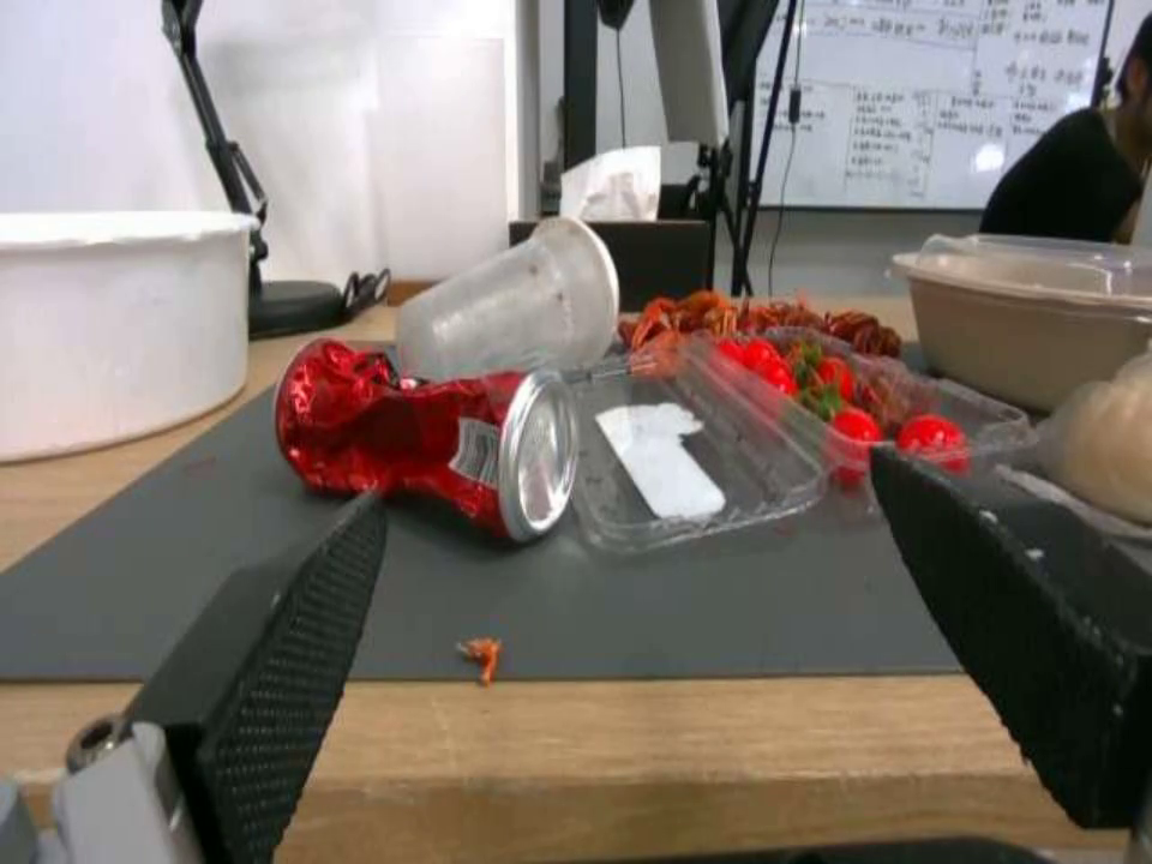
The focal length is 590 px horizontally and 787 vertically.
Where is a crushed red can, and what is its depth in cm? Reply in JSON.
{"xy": [486, 445], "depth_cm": 23.3}
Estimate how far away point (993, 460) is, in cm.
25.2
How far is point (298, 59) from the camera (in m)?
0.695
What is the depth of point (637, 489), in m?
0.280
